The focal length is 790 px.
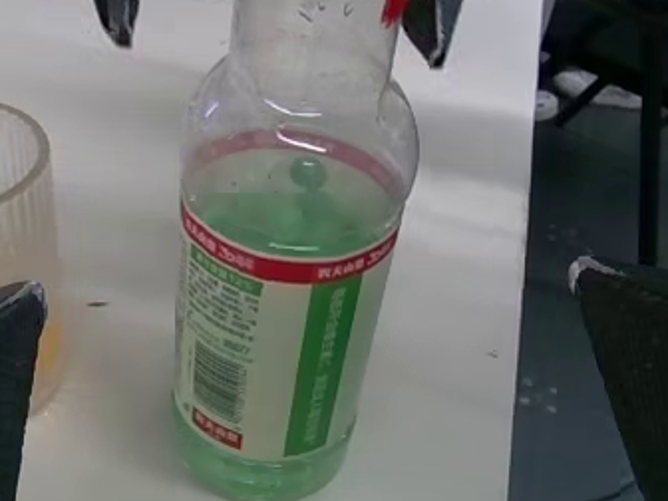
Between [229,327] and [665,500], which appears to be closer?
[665,500]

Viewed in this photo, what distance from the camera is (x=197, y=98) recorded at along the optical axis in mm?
199

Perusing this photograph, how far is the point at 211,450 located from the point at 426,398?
0.088 meters

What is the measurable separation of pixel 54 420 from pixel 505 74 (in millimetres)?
373

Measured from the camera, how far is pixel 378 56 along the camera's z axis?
18.7 centimetres

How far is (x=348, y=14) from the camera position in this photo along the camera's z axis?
0.176 meters

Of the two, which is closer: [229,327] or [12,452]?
[12,452]

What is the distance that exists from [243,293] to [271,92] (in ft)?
0.178

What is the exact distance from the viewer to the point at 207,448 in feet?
0.829

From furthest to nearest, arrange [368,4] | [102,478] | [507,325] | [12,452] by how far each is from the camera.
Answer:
[507,325] → [102,478] → [368,4] → [12,452]

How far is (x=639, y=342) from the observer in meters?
0.091

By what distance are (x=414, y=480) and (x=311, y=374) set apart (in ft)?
0.230

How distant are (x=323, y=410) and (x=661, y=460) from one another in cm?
15.7

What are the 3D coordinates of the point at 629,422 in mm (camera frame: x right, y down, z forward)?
(33, 19, 93)

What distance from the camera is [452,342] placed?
0.324 metres

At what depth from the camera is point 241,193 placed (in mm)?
197

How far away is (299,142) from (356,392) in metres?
0.092

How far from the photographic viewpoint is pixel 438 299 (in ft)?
1.126

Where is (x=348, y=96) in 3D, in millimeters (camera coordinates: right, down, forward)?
(3, -37, 190)

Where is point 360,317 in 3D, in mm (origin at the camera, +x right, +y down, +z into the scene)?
(6, 18, 221)

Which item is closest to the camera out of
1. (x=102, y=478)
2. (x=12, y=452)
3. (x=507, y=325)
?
(x=12, y=452)

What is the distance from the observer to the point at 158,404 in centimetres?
27.9

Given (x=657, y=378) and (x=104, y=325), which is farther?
(x=104, y=325)
